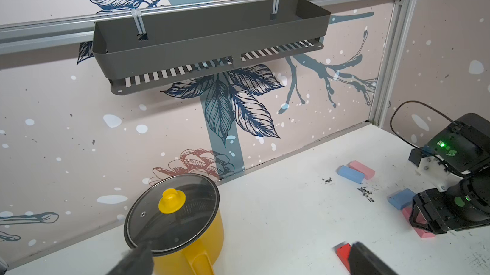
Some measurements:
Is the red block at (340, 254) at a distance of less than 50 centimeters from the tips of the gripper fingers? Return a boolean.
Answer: true
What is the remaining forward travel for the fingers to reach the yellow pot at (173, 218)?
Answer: 19.1 centimeters
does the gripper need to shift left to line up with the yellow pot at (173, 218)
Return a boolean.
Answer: true
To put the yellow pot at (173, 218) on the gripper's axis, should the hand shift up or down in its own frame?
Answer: down
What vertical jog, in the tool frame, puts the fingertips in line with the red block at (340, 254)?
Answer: down 28.2 centimeters
